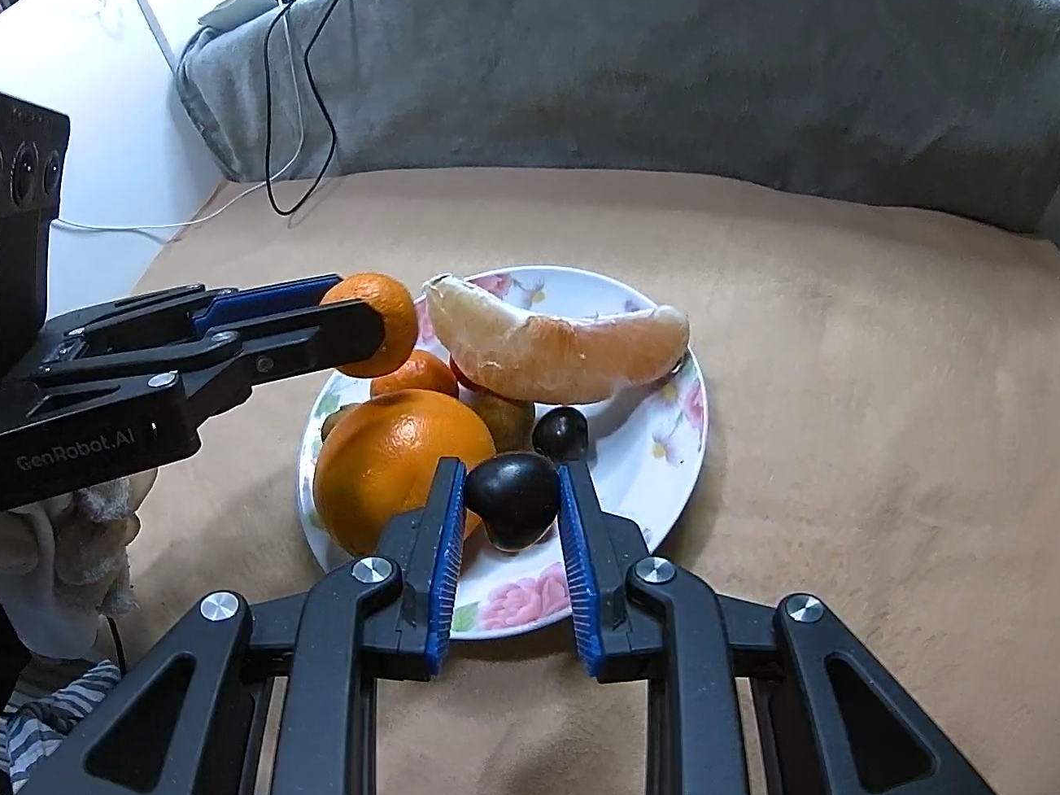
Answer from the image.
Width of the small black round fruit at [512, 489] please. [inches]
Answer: 0.8
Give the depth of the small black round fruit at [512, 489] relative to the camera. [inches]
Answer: 4.4
